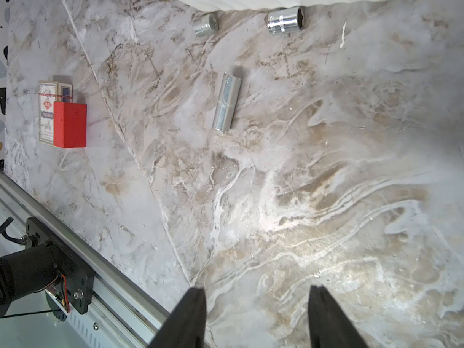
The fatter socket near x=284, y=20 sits 20 cm from the camera.
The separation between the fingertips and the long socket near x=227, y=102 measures 17 cm.
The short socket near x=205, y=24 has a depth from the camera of 24 cm.
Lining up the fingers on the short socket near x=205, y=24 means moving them 5 cm left and 8 cm up.
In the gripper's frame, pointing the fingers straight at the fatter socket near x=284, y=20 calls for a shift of 2 cm right and 9 cm up.
